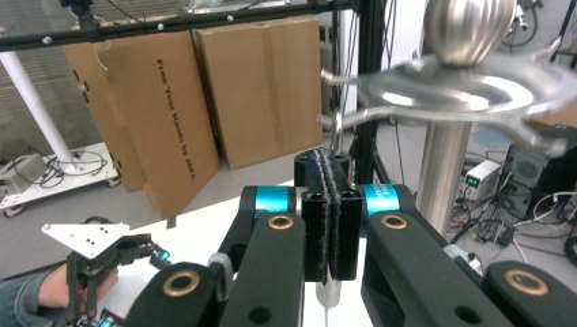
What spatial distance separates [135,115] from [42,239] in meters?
0.935

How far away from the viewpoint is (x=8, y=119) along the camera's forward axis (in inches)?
89.46

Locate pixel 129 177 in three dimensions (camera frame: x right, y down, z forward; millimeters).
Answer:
(-978, 94, 1811)

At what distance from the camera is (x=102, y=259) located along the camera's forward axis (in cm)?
40.7

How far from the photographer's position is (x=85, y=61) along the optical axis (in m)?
1.444

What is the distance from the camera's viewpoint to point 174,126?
5.175 feet

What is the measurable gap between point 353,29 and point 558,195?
46.12 inches

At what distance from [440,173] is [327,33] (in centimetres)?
213.7

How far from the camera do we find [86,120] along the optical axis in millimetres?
2638

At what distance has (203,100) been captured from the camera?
5.947ft

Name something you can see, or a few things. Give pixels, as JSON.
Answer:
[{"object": "wire handle", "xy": [335, 139]}]

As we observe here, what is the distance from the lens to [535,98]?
101 mm

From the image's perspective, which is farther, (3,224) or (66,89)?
(66,89)

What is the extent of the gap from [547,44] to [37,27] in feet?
13.202

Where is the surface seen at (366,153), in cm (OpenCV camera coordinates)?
(39.8, -4.7, 151.7)

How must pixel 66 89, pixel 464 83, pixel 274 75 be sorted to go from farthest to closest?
1. pixel 66 89
2. pixel 274 75
3. pixel 464 83

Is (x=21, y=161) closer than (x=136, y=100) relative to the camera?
No

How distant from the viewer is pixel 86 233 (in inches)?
15.12
